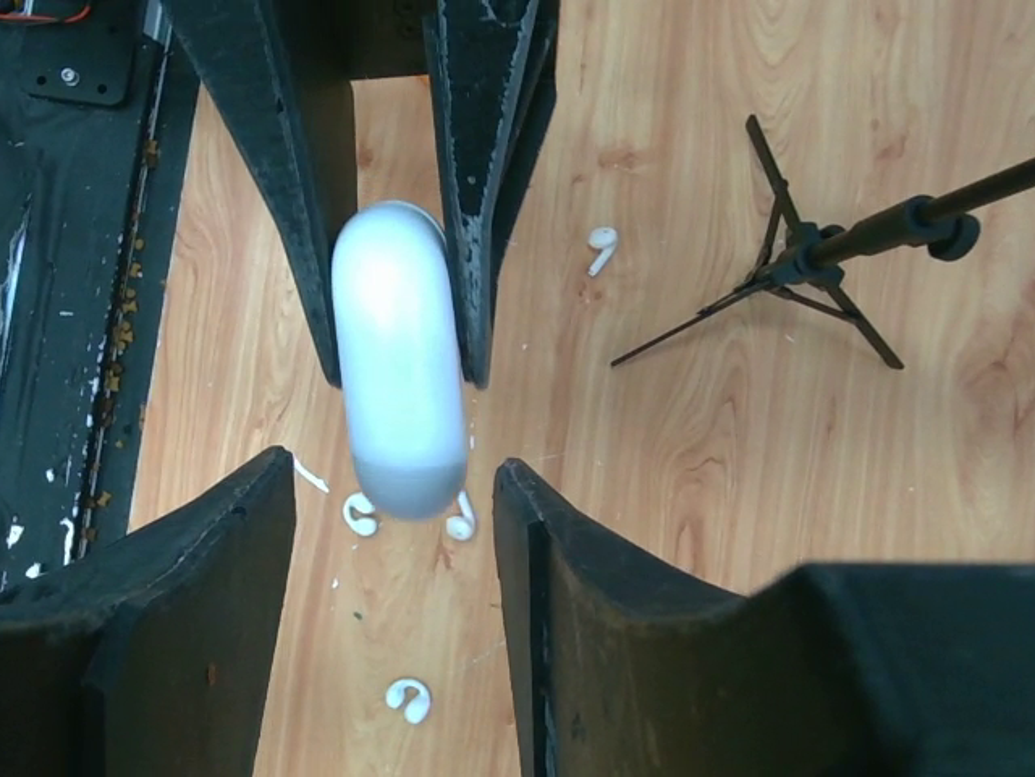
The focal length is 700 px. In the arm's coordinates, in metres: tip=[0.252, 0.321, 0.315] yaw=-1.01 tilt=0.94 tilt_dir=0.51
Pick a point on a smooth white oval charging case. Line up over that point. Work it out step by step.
Smooth white oval charging case: at (390, 282)
Spot straight below the gripper: (392, 468)
Offset right in the image ≈ 0.000 m
Offset up in the image ≈ 0.036 m
Image right, in the arm's axes = (cos(yaw), sin(yaw)) = (cos(-1.01), sin(-1.01)) = (0.532, -0.847)
Image up, in the arm's axes = (-sin(yaw), cos(yaw)) = (0.847, 0.532)
Move = offset right × image right + offset up × image up = 0.000 × (0.532, -0.847) + 0.036 × (0.847, 0.532) = (0.030, 0.019) m
Target = tip + move = (0.252, 0.321) + (0.030, 0.019) = (0.282, 0.340) m
Length of the move = √(0.030² + 0.019²) = 0.036 m
Lined up already (within 0.02 m)? 0.036 ≥ 0.02, so no
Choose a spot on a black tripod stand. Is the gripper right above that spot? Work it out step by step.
Black tripod stand: at (929, 222)
Spot straight below the gripper: (392, 468)
Offset right in the image ≈ 0.232 m
Offset up in the image ≈ 0.095 m
Image right, in the arm's axes = (cos(yaw), sin(yaw)) = (cos(-1.01), sin(-1.01)) = (0.532, -0.847)
Image up, in the arm's axes = (-sin(yaw), cos(yaw)) = (0.847, 0.532)
Move = offset right × image right + offset up × image up = 0.232 × (0.532, -0.847) + 0.095 × (0.847, 0.532) = (0.204, -0.146) m
Target = tip + move = (0.252, 0.321) + (0.204, -0.146) = (0.456, 0.175) m
Length of the move = √(0.204² + (-0.146)²) = 0.251 m
Lined up (within 0.02 m)? 0.251 ≥ 0.02, so no
